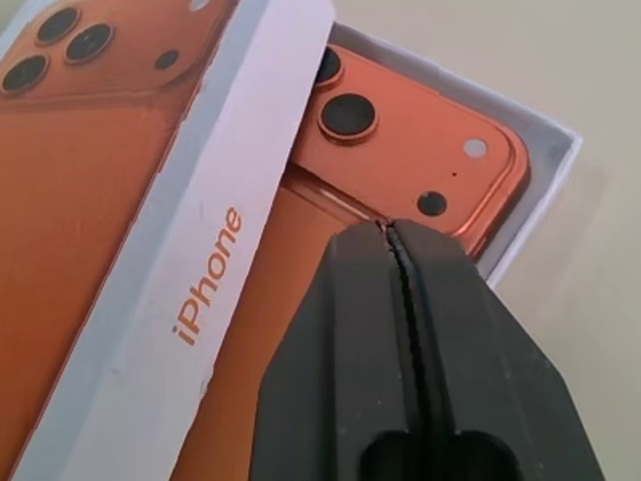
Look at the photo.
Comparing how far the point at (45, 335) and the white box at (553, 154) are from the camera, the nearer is the point at (45, 335).
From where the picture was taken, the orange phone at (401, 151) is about seven inches away.
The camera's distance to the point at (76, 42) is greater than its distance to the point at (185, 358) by two inches.
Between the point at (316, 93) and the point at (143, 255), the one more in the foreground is the point at (143, 255).
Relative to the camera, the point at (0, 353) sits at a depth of five inches.
